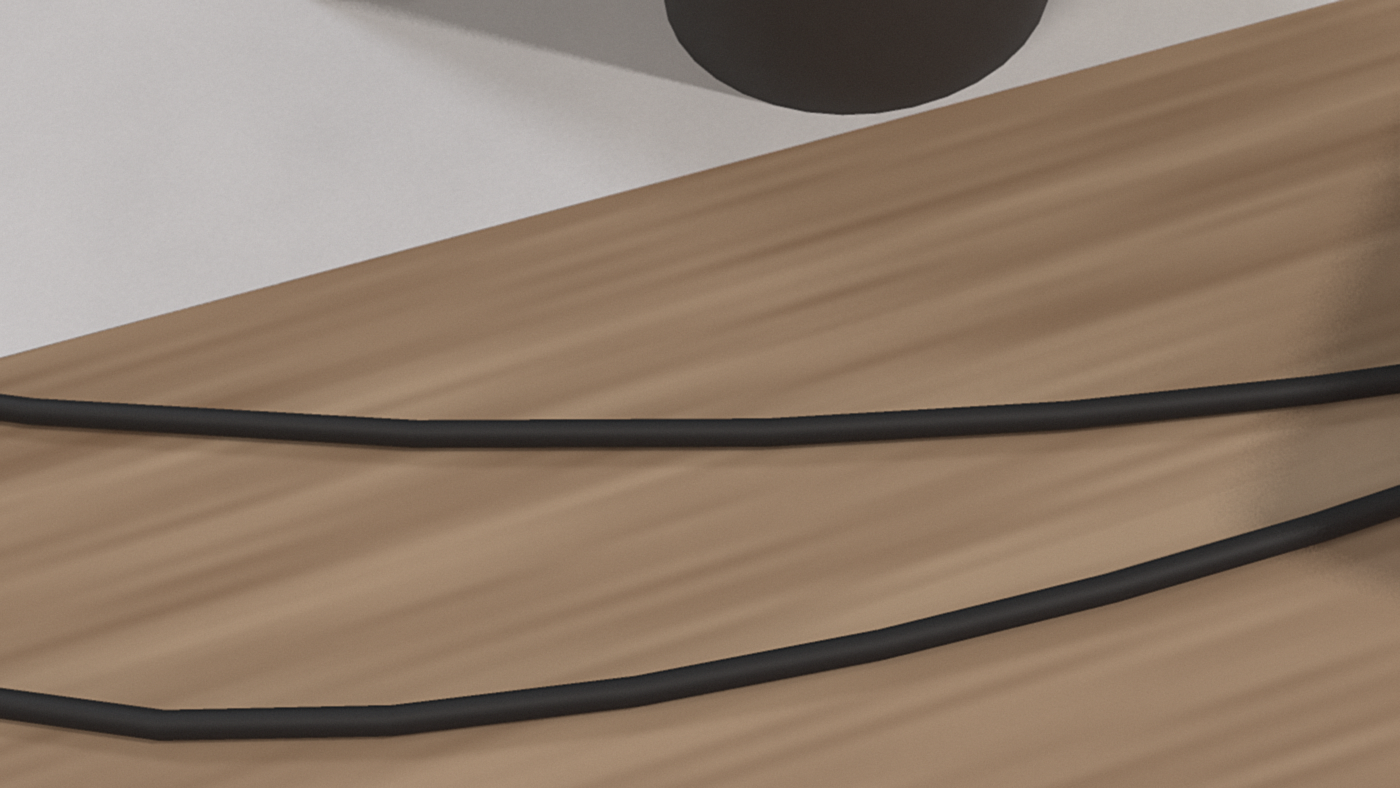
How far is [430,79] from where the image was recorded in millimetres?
270

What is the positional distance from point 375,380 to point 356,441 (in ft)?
0.038

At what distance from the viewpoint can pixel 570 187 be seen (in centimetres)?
25.5

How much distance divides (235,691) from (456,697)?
0.028m

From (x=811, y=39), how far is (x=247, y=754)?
12.1cm

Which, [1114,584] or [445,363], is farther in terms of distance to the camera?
[445,363]

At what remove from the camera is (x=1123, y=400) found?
0.220 metres

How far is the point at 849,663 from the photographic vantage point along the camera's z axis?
0.669ft

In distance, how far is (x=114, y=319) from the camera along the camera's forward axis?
24.8cm

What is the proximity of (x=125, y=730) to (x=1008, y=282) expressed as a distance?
0.125 metres

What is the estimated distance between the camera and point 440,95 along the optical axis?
0.268 metres

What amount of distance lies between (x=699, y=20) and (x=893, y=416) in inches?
2.83

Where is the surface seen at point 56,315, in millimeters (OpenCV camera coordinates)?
(-91, -11, 249)

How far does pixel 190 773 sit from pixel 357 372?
2.31 inches

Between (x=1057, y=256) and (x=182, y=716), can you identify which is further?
(x=1057, y=256)

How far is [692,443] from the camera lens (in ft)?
0.735

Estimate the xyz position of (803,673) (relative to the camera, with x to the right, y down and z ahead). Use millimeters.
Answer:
(12, 32, 204)

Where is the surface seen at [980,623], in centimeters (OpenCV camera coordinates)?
(3.2, 2.6, 20.4)

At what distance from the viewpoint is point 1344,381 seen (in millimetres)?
219

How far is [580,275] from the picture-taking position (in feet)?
0.804
